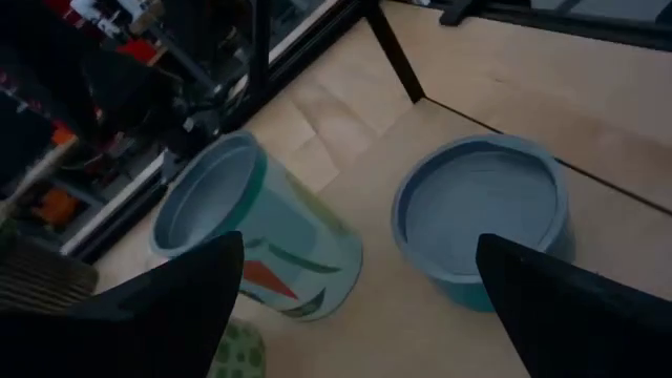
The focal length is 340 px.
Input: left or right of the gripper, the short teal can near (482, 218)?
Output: Confirmed: right.
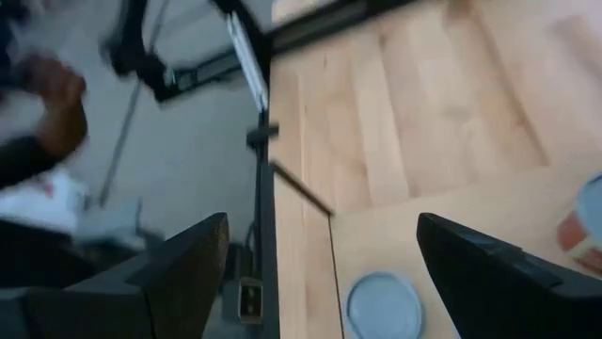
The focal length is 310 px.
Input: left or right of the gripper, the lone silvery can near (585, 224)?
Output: Confirmed: right.
